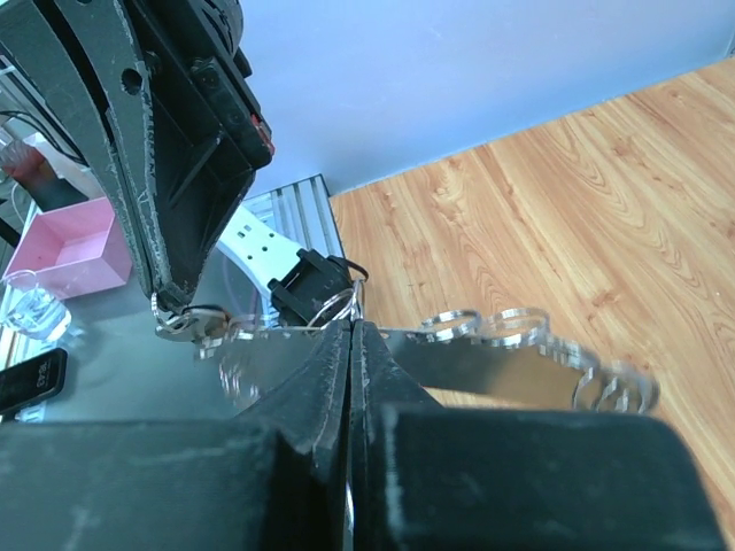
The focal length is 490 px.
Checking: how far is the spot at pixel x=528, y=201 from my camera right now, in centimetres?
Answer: 70.4
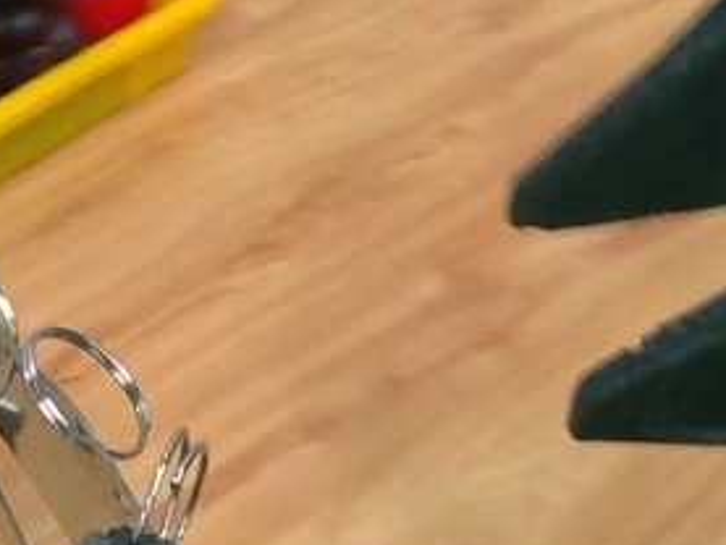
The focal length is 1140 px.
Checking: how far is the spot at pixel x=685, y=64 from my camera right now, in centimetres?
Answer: 23.3
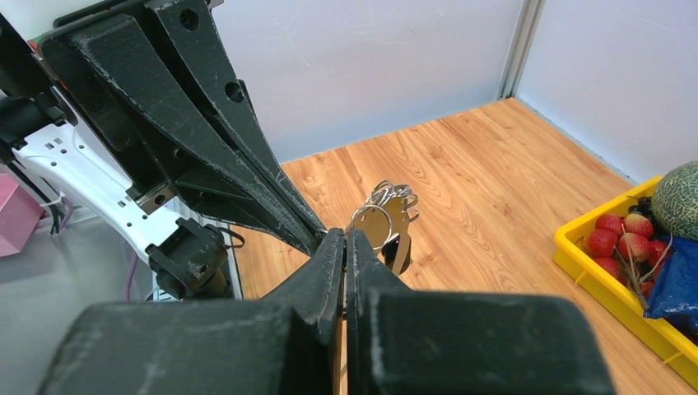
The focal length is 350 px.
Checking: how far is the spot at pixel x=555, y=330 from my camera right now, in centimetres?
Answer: 3.2
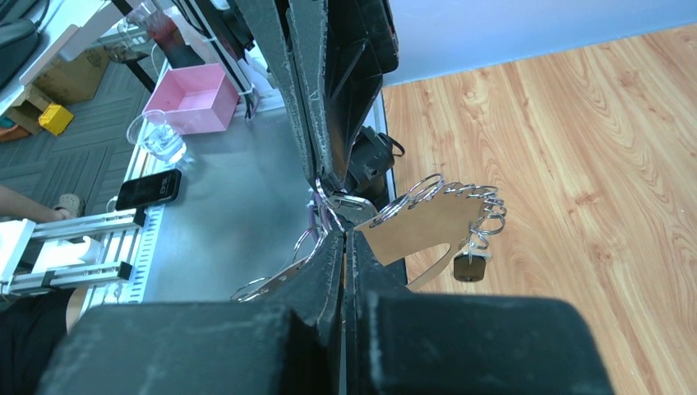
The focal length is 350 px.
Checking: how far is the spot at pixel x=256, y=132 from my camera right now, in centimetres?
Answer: 76.7
